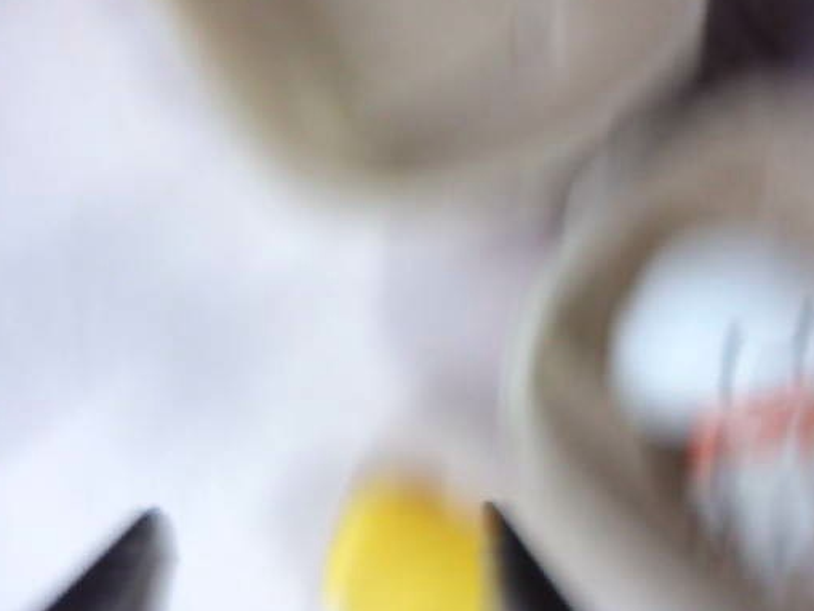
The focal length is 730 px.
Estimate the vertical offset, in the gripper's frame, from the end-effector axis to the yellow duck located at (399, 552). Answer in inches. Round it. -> Down by 3 in.
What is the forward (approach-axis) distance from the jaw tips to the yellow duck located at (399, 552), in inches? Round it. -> 2 in.
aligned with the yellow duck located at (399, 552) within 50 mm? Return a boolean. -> False
